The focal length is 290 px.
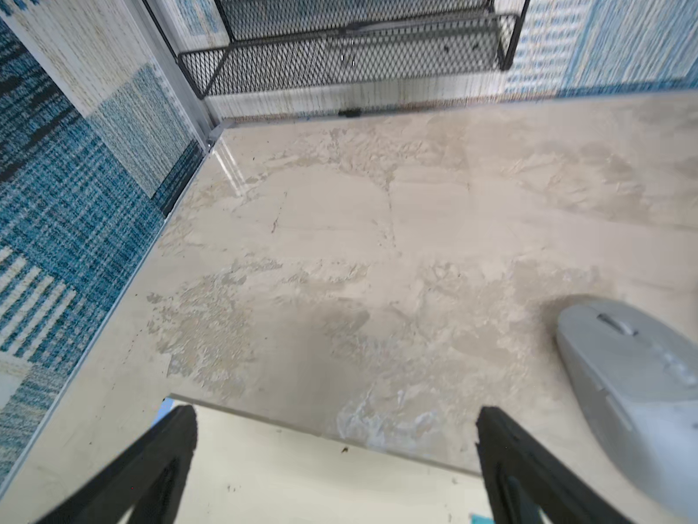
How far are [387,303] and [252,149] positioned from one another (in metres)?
0.289

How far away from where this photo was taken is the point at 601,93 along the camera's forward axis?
357 mm

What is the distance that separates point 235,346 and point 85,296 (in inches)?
8.18

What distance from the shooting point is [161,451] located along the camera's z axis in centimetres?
7.7

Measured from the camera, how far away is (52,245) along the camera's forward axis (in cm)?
27.6

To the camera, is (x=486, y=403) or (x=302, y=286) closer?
(x=486, y=403)

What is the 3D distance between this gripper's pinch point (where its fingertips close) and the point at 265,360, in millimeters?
146

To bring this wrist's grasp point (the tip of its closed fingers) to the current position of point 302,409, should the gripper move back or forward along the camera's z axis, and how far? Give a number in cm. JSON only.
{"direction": "forward", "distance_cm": 10.7}

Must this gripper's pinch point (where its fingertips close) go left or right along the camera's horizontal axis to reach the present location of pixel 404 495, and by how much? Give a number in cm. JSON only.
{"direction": "right", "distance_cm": 3.4}

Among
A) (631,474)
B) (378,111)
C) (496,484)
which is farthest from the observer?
(378,111)

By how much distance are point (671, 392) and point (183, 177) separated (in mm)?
546

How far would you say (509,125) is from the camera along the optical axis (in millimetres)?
345

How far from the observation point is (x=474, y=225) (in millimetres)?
271

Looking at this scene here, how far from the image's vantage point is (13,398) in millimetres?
248

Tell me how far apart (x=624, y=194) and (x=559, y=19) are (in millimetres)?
206

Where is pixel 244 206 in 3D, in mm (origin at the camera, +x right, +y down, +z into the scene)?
(-121, -60, 333)

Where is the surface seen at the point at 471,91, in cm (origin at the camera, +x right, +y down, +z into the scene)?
(16.2, -21.3, 38.9)

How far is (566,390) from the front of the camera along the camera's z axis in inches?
7.43

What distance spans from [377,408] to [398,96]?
379 millimetres

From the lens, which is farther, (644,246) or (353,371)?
(644,246)

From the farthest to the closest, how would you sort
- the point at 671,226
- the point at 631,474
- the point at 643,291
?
1. the point at 671,226
2. the point at 643,291
3. the point at 631,474

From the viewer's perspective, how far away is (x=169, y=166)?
423 millimetres

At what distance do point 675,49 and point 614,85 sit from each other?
2.10 inches

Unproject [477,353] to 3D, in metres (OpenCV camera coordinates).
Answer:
(0.089, 0.059, 0.209)

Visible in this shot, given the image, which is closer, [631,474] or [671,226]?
[631,474]

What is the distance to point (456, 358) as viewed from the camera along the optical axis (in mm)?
209

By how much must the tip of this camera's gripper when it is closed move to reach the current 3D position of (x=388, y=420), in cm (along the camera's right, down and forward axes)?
(2.8, 4.7, 9.6)
